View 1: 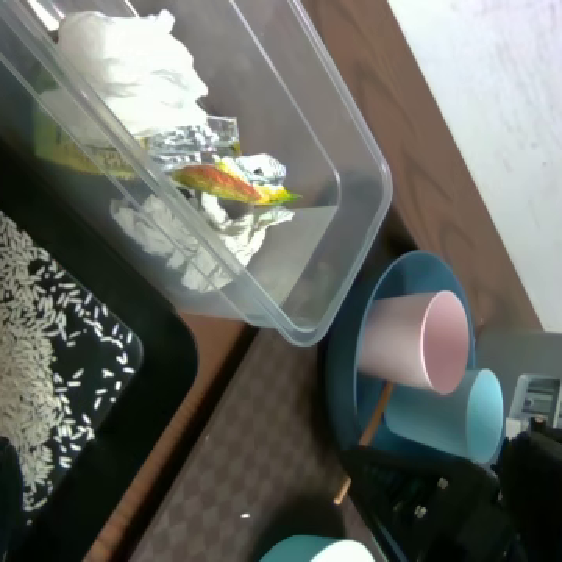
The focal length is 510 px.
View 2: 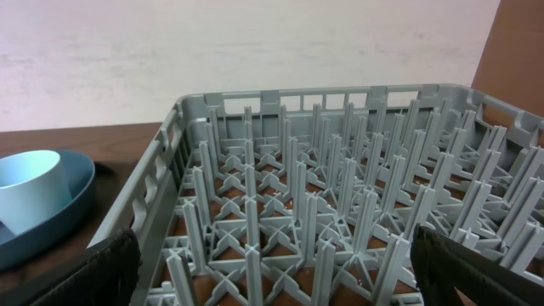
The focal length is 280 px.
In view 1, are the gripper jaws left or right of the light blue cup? left
